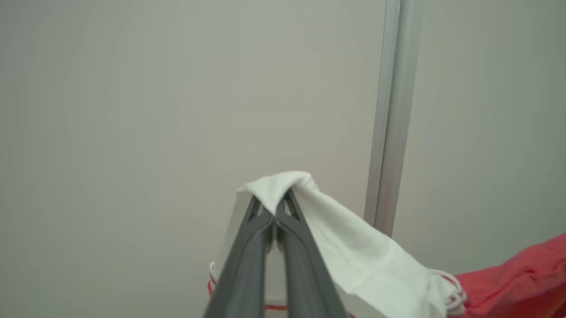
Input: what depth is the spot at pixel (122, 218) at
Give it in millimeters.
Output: roughly 335 millimetres
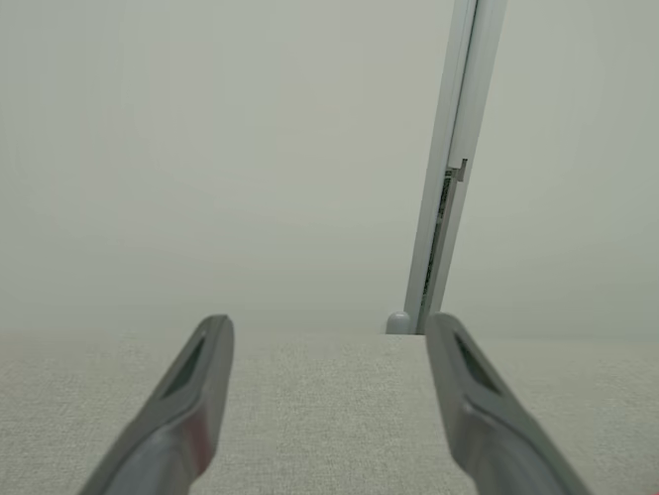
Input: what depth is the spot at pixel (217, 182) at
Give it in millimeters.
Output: roughly 710 millimetres
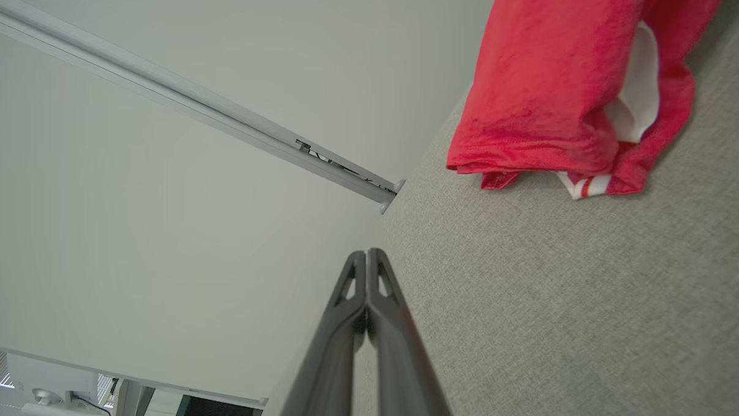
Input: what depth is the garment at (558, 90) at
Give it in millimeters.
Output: roughly 157 millimetres
